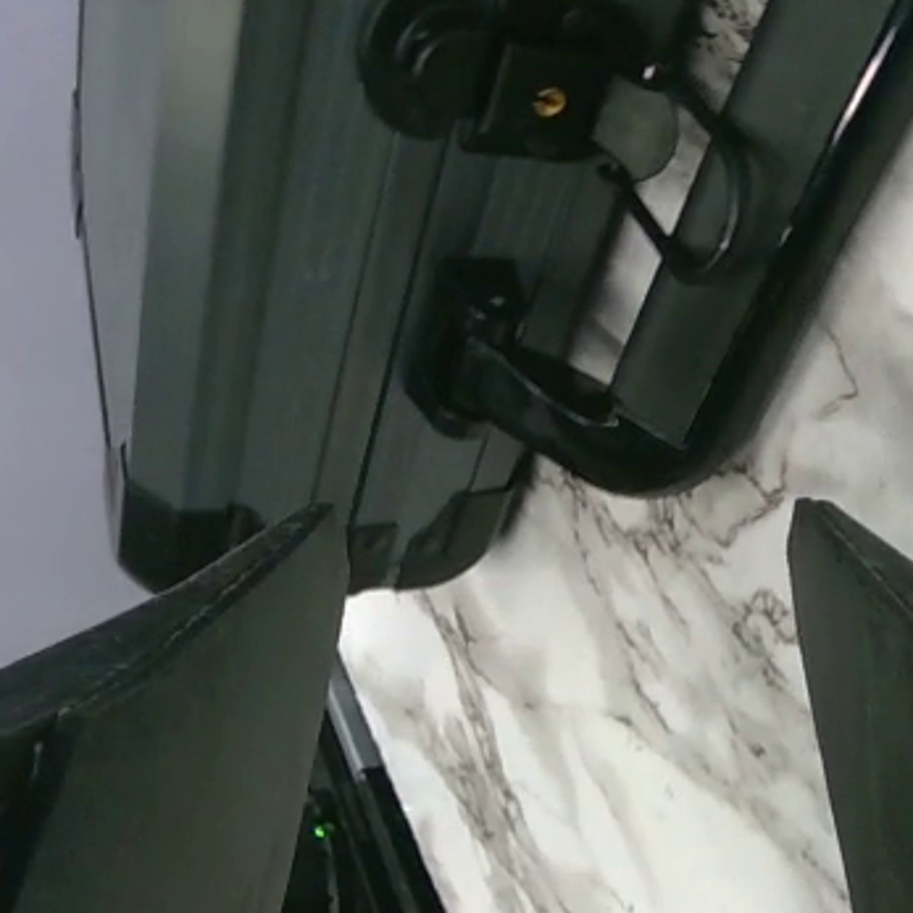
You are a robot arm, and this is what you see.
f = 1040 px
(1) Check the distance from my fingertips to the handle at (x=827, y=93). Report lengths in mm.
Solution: 75 mm
